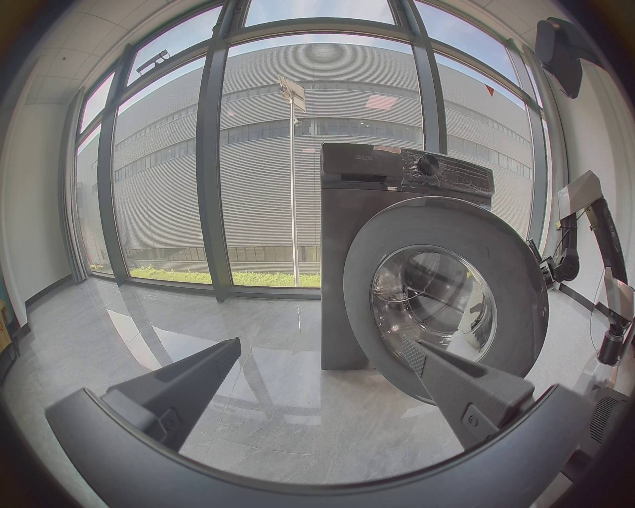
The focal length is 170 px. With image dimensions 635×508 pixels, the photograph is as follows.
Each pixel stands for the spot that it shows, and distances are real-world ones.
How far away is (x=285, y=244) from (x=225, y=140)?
2.772ft

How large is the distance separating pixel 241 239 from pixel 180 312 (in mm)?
703

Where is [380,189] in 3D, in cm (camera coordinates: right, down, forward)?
(16.6, -17.0, 42.1)

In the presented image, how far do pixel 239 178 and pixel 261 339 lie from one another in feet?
3.316

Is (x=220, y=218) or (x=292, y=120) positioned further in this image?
(x=220, y=218)

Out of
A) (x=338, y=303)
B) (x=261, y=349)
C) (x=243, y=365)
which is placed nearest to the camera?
(x=338, y=303)

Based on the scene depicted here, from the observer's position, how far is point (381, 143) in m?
0.939

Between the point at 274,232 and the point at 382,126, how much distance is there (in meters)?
1.004

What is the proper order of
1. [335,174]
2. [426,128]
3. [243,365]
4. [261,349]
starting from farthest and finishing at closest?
1. [426,128]
2. [261,349]
3. [243,365]
4. [335,174]

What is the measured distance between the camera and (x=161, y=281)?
130.3cm

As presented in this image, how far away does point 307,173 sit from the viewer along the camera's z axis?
1019 millimetres

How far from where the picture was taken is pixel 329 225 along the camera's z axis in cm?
46.0

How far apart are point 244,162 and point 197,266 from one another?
0.905m

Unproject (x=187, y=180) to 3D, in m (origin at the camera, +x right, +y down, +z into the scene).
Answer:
(-0.955, -0.539, 1.025)

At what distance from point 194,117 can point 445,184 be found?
155.0 cm

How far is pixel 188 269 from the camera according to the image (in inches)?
49.55

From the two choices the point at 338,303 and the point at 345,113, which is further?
the point at 345,113

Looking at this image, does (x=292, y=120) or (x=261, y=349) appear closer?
(x=261, y=349)

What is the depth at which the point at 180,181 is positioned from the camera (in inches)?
40.33

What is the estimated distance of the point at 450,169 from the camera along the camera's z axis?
391mm

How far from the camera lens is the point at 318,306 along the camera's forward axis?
44.86 inches

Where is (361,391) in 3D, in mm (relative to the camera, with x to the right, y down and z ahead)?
(175, 547, 555)

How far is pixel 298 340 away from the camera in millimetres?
842
